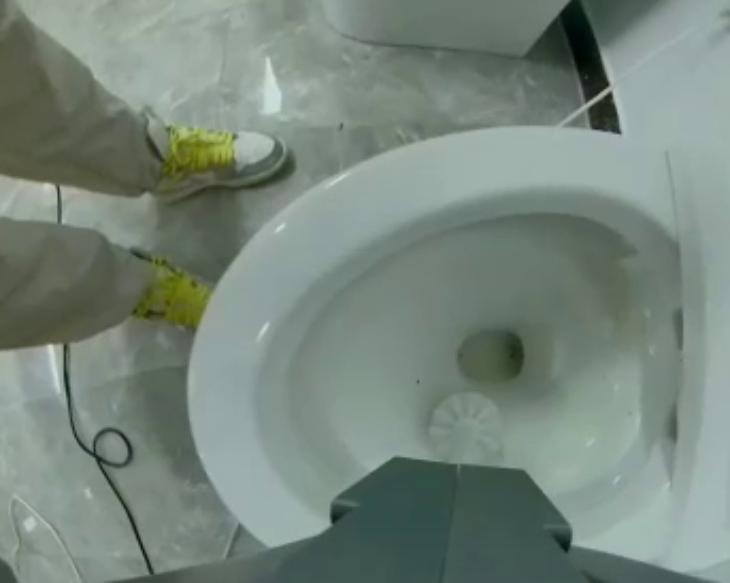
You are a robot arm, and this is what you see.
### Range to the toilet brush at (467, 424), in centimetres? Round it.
35 centimetres, roughly.

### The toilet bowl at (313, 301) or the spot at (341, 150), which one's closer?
The toilet bowl at (313, 301).

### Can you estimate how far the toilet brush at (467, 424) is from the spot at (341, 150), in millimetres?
About 547 millimetres.

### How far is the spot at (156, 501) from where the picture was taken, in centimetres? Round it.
It's roughly 57 centimetres from the lens.

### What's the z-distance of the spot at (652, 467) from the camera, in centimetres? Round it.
About 20 centimetres from the camera.

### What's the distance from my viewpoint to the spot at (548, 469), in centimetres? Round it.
Close to 29 centimetres.

